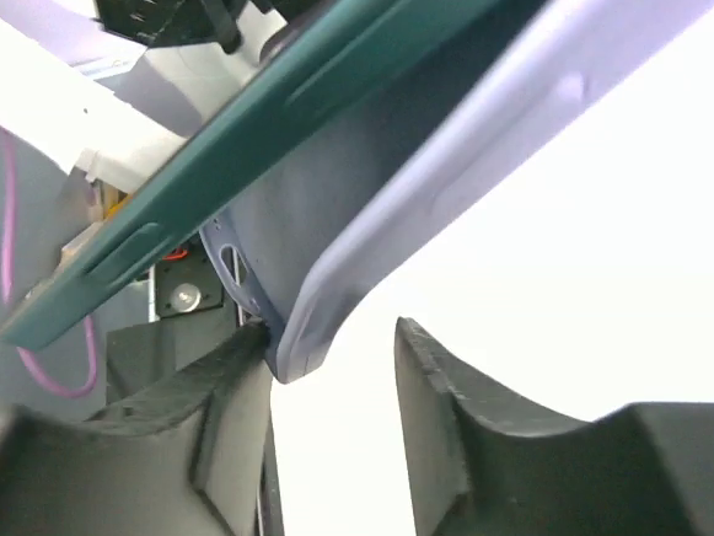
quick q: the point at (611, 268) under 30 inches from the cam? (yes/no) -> yes
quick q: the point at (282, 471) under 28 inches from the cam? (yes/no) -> yes
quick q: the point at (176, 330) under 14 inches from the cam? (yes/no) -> no
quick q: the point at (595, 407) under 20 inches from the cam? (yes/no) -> yes
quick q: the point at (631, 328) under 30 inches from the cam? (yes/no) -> yes
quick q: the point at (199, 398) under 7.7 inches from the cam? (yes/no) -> yes
